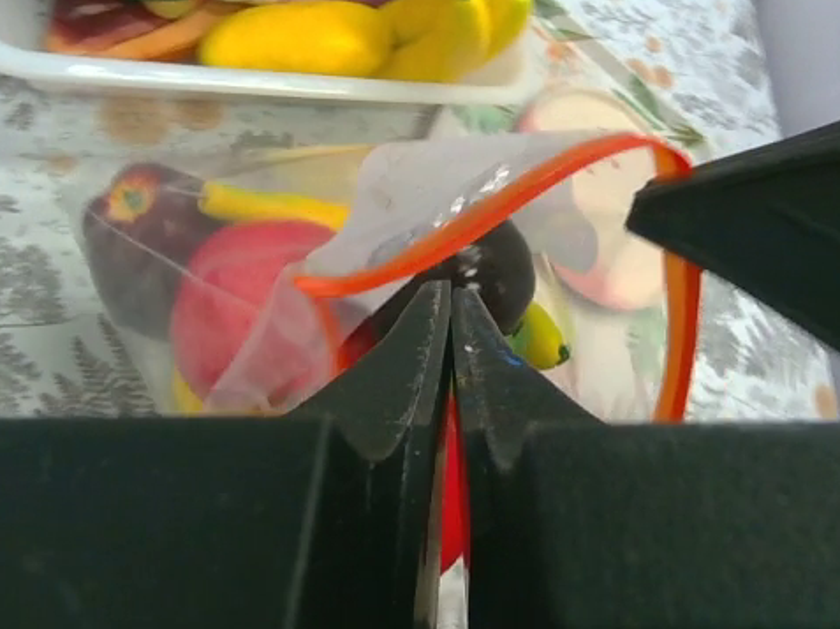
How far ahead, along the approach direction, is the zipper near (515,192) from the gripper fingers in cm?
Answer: 3.9 centimeters
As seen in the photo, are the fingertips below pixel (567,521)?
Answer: no
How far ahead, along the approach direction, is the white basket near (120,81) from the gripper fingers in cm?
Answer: 18.0 centimeters
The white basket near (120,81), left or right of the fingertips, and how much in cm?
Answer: left by 16.2 centimeters
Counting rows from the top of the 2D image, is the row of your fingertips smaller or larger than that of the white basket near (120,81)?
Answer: larger
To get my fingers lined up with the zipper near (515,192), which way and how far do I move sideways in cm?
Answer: right by 1.6 centimeters
